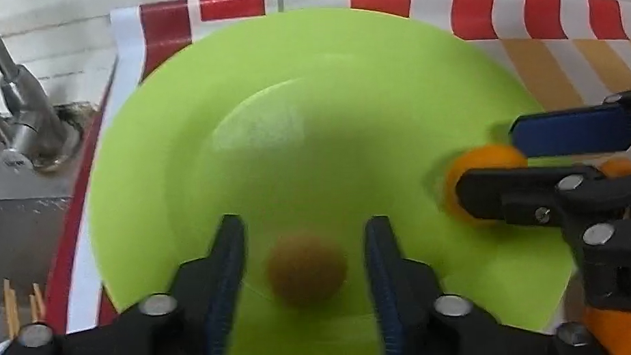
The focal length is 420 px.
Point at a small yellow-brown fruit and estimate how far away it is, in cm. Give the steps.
Pixel: (307, 265)
Endpoints: (267, 256), (342, 285)
Size in pixels = √((342 - 267)² + (285 - 256)²) = 80 px
Physical size ≈ 2.7 cm
Distance = focal length · physical size / size in pixels = 420 · 2.7 / 80 = 14.2 cm
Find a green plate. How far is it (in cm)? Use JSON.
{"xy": [318, 121], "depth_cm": 20.6}
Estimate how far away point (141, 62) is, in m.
0.251
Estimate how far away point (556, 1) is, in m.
0.274
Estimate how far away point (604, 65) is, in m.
0.248
